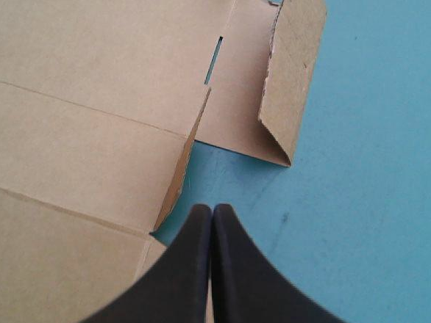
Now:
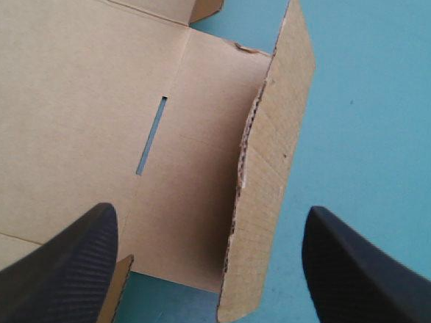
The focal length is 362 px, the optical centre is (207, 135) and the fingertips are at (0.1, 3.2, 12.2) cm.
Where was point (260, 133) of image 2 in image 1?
[283, 30]
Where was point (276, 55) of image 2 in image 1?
out of view
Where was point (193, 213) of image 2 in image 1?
[243, 108]
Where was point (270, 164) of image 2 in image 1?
[292, 60]
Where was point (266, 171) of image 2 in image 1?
[290, 62]
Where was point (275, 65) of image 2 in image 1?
out of view
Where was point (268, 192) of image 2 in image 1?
[292, 78]
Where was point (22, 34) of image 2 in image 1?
[129, 2]
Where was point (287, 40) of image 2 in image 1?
out of view
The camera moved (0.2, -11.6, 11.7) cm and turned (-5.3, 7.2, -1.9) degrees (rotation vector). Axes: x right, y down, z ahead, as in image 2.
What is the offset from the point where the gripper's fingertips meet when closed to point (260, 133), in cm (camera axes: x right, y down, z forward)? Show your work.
Match in image 1: (283, 30)
Lens distortion: small
With the camera's turn undone = (283, 30) rotated by (5.3, -7.2, 1.9) degrees = (242, -3)
Parallax in y = -3 - 133 = -136 px
Pixels from centre = -3 - 135 = -138 px
Depth = (focal length · move down - pixels from centre · move ahead) / parallax = (362 · (-11.6) - (-138) · 11.7) / (-136) = (-4199.2 - (-1614.6)) / (-136) = -2584.6 / (-136) = 19.0 cm
Right of the camera = (x - centre x) · depth / focal length = (260 - 207) · 19.0 / 362 = 2.8 cm
Down from the camera = (y - centre y) · depth / focal length = (133 - 135) · 19.0 / 362 = -0.1 cm
From the fingertips = (right, down, depth) - fingertips = (2.8, -0.1, 19.0) - (0.1, 3.2, 12.2) = (2.7, -3.3, 6.8) cm
Between the fingers? no
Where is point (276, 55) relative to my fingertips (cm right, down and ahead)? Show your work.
Match in image 1: out of view, so can't triangulate
Depth by eye ≈ 19.2 cm
Right of the camera = (x - centre x) · depth / focal length = (276 - 207) · 19.2 / 362 = 3.7 cm
Down from the camera = (y - centre y) · depth / focal length = (55 - 135) · 19.2 / 362 = -4.2 cm
From the fingertips = (right, down, depth) - fingertips = (3.7, -4.2, 19.2) - (0.1, 3.2, 12.2) = (3.6, -7.4, 7.0) cm
Between the fingers? no
